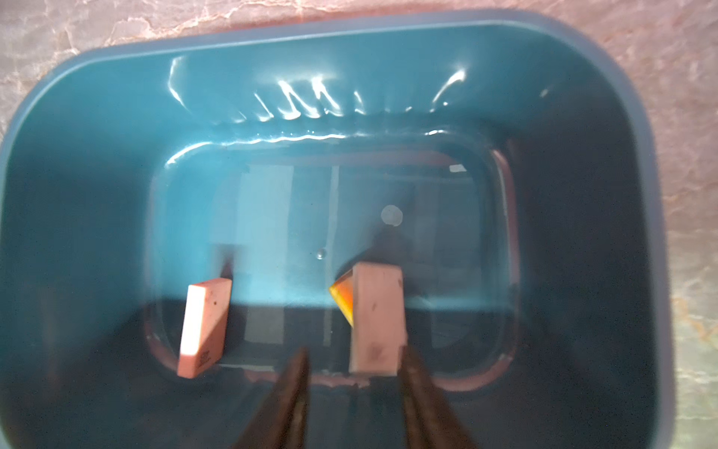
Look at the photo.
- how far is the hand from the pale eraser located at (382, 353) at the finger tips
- 2.1 cm away.
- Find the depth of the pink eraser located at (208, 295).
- That's 13.5 cm.
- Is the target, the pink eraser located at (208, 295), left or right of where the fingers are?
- I'm going with left.
